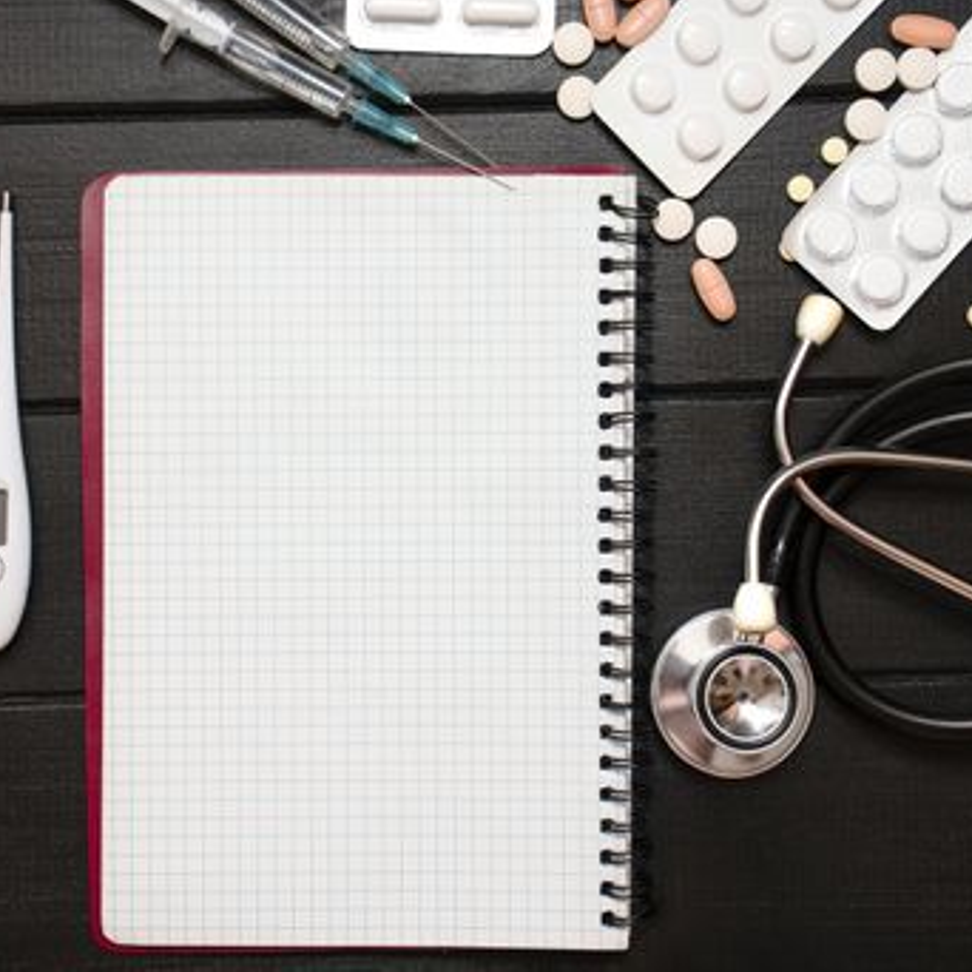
the white blister pack near [947, 157] camera distance (meters): 0.55
the stethoscope chestpiece near [731, 697] depth (meters): 0.53
measured depth of the metal spiral binding near [621, 555] (meters): 0.54
camera-to-spiral notebook near [362, 561] distance (meters): 0.55
range to point [893, 109] (meters): 0.55
